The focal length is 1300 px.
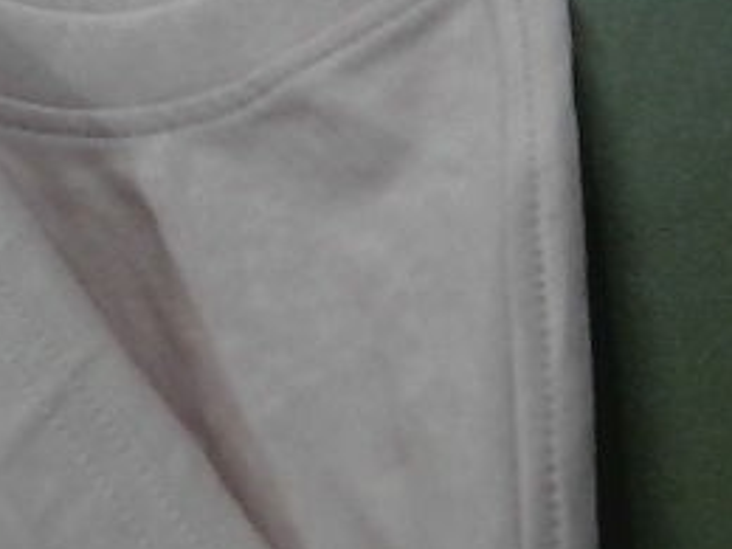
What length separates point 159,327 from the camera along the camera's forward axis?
21.7 centimetres

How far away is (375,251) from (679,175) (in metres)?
0.048

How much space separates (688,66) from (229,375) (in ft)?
0.288

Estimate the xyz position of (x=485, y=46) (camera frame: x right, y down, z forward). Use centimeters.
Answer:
(1.9, -3.6, 20.4)

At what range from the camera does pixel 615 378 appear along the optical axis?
7.89 inches

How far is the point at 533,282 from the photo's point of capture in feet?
0.627

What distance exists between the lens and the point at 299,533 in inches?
8.07

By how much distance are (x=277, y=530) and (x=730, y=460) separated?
0.071 m

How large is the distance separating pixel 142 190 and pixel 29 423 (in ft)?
0.141

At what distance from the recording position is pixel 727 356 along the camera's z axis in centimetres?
19.7

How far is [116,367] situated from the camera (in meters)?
0.211

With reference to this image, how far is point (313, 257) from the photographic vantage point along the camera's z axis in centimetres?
21.0

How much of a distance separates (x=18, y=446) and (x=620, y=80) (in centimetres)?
11.4

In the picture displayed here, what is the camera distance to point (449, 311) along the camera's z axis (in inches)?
7.82

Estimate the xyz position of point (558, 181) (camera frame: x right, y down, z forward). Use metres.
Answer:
(0.029, -0.014, 0.195)

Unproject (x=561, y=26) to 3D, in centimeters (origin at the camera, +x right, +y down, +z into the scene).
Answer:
(3.0, -3.8, 20.2)

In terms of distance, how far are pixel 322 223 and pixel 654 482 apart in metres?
0.066

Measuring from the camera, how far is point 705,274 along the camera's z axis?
0.199 metres
